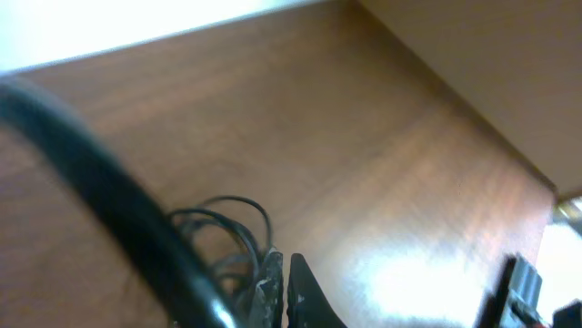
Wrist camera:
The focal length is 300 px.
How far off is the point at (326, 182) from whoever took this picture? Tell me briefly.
I'd say 50.7cm.
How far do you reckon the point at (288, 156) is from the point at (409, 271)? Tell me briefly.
About 27.4cm.
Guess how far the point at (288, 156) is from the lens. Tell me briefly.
Looks like 50.6cm.
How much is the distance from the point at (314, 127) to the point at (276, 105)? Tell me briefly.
Roughly 8.2cm in a straight line.
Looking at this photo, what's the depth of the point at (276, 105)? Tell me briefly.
It's roughly 55.6cm from the lens.
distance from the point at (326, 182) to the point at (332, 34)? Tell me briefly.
My estimate is 43.6cm.
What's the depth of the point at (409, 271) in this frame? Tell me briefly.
Roughly 48.0cm.
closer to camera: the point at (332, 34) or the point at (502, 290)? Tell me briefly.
The point at (502, 290) is nearer the lens.
